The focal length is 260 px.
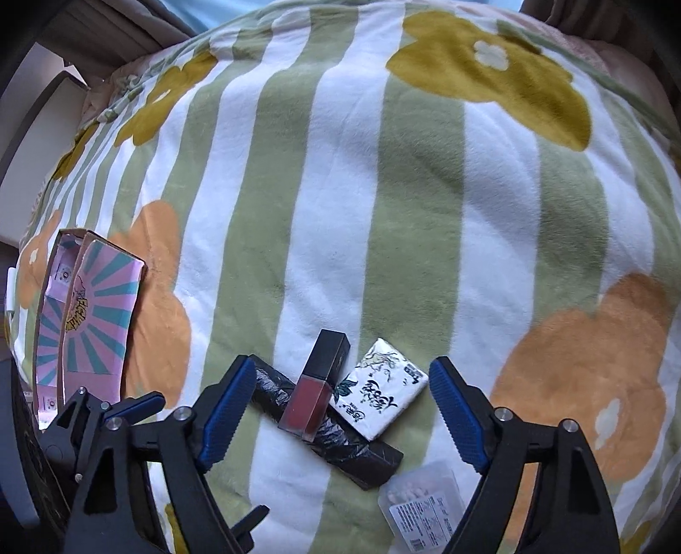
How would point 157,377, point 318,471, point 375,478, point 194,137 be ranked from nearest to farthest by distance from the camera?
point 375,478 → point 318,471 → point 157,377 → point 194,137

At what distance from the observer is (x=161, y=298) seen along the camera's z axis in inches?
9.64

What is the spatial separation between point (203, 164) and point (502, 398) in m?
0.390

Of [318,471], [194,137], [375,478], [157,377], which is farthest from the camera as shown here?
[194,137]

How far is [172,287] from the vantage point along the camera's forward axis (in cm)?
24.6

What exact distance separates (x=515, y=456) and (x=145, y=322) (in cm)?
33.8

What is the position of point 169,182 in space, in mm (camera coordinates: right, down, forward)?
(-228, -142, 268)

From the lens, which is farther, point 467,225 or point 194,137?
point 194,137

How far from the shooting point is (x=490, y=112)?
161 mm

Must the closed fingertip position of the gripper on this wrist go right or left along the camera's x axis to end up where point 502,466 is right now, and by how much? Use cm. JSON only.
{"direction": "right", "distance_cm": 4.2}

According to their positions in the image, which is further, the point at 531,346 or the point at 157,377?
the point at 157,377

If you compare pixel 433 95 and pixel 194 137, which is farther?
pixel 194 137

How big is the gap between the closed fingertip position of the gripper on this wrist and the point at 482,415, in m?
0.075

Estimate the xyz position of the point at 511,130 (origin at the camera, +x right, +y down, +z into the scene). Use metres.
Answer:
(0.146, -0.136, 0.154)

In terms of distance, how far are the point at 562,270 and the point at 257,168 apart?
295 mm

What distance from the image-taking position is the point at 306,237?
0.214 m

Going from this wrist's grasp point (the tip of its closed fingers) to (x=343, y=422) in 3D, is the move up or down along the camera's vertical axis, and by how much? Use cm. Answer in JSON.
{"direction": "down", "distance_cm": 6.0}

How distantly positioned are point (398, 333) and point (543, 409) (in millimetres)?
146

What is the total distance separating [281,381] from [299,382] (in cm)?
2.7

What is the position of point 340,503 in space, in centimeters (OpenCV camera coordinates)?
(0.0, 18.6, 16.9)

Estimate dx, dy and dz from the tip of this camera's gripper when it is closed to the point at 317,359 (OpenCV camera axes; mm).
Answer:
(-18, 13, 52)

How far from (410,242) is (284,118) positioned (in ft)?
0.589

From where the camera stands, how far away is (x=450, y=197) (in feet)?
0.590

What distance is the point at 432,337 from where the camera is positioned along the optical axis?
0.182m

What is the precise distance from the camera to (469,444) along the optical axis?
2.64 inches

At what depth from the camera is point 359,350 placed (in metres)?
0.196

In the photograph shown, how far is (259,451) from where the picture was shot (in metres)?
0.191
